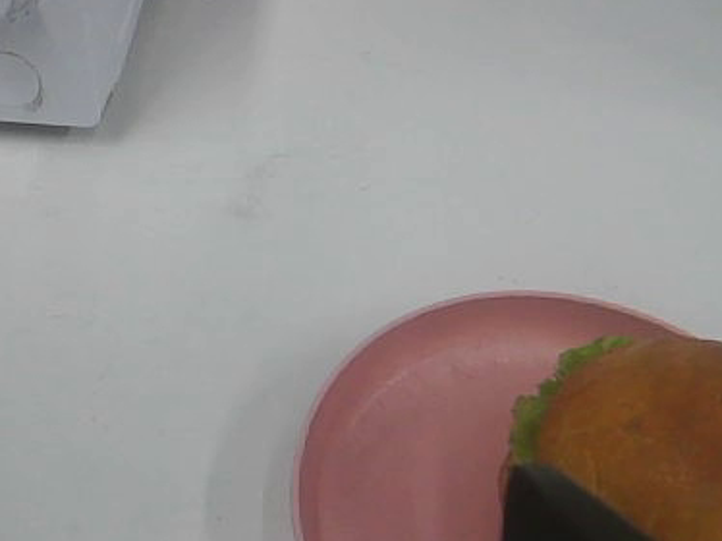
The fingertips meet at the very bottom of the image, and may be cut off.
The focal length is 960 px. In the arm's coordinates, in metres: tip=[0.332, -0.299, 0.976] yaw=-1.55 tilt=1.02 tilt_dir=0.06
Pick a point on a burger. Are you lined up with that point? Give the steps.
Burger: pixel (695, 460)
Where the gripper would land if it went straight down: below the image
Error right in the image ≈ 0.132 m
Error up in the image ≈ 0.081 m
Image right, in the arm's axes = (cos(yaw), sin(yaw)) = (cos(-1.55), sin(-1.55)) = (0.021, -1.000)
Image up, in the arm's axes = (-sin(yaw), cos(yaw)) = (1.000, 0.021)
Move = error right · image right + error up · image up = 0.132 · (0.021, -1.000) + 0.081 · (1.000, 0.021) = (0.084, -0.130) m
Goal = tip + move = (0.332, -0.299) + (0.084, -0.130) = (0.416, -0.429) m
Length of the move = √(0.084² + (-0.130)²) = 0.155 m
Lined up (within 0.02 m)? 0.155 ≥ 0.02, so no
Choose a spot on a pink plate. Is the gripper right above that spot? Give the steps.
Pink plate: pixel (406, 493)
Where the gripper would land if it went straight down: below the image
Error right in the image ≈ 0.060 m
Error up in the image ≈ 0.114 m
Image right, in the arm's axes = (cos(yaw), sin(yaw)) = (cos(-1.55), sin(-1.55)) = (0.021, -1.000)
Image up, in the arm's axes = (-sin(yaw), cos(yaw)) = (1.000, 0.021)
Move = error right · image right + error up · image up = 0.060 · (0.021, -1.000) + 0.114 · (1.000, 0.021) = (0.115, -0.058) m
Goal = tip + move = (0.332, -0.299) + (0.115, -0.058) = (0.447, -0.357) m
Length of the move = √(0.115² + (-0.058)²) = 0.129 m
Lined up (within 0.02 m)? 0.129 ≥ 0.02, so no
